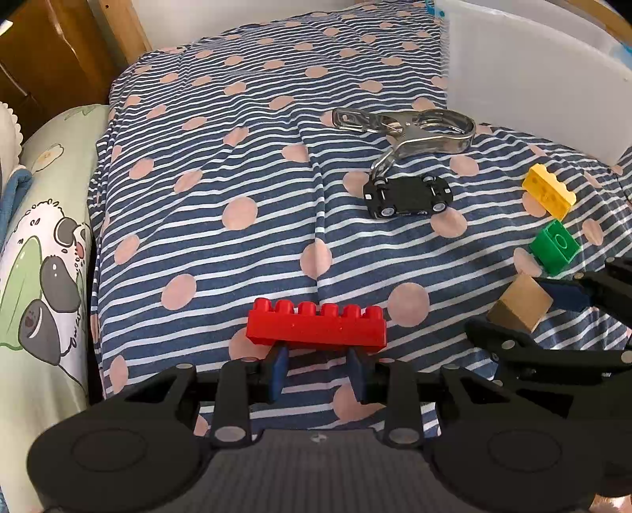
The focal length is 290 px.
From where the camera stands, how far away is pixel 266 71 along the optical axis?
0.295 meters

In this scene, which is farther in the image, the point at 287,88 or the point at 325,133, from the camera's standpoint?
the point at 287,88

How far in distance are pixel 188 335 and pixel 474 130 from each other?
0.908ft

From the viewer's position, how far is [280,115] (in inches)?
10.00

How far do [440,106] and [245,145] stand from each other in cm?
20.1

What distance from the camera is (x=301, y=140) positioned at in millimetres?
230

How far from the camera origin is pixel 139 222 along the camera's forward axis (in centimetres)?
20.6

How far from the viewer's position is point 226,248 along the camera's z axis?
0.189 meters

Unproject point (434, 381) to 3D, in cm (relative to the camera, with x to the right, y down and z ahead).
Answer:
(4.1, 3.6, 9.0)

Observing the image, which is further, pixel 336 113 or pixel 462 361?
pixel 336 113

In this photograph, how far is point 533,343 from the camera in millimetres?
98

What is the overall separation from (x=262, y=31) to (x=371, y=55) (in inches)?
7.95

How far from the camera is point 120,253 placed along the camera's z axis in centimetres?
19.4

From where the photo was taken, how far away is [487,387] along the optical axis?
0.247 ft

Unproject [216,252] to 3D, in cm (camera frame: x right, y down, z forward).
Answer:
(-6.5, -1.6, 18.8)

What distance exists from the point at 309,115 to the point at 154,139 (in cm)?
16.1

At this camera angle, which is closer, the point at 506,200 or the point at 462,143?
the point at 506,200

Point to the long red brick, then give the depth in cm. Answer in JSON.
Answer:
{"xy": [316, 328], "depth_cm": 13.9}
